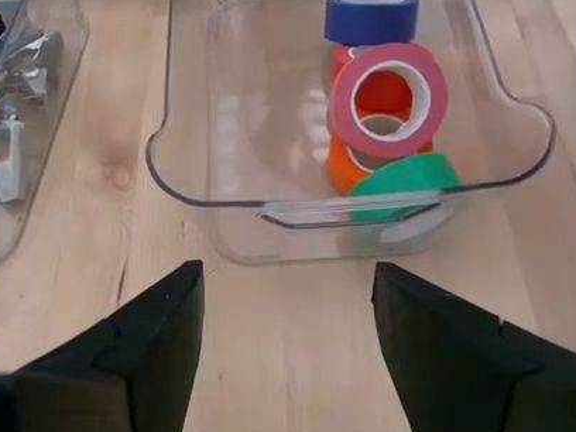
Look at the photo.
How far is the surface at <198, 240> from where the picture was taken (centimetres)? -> 28.5 cm
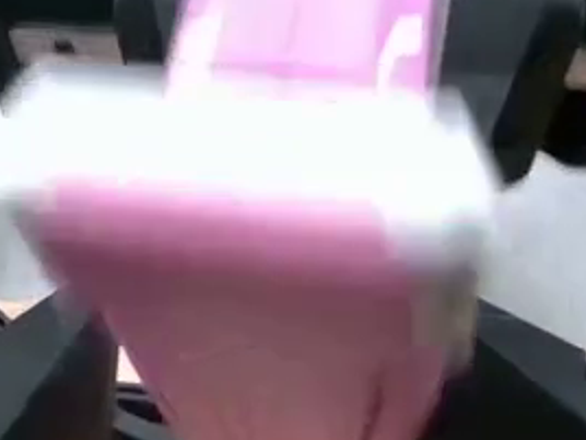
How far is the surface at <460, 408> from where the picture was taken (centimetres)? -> 8.8 cm
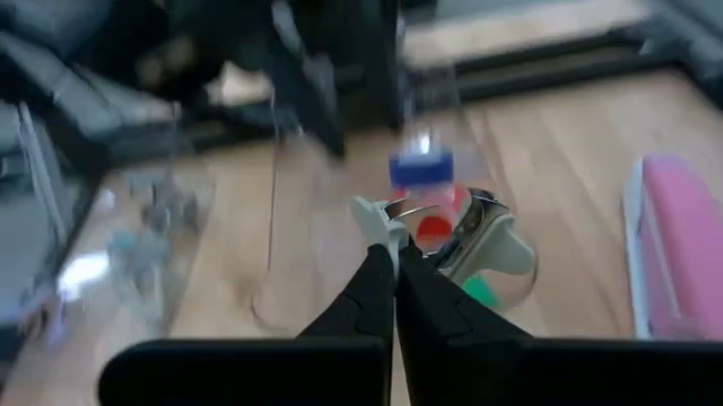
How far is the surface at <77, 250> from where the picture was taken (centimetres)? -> 41.1 cm
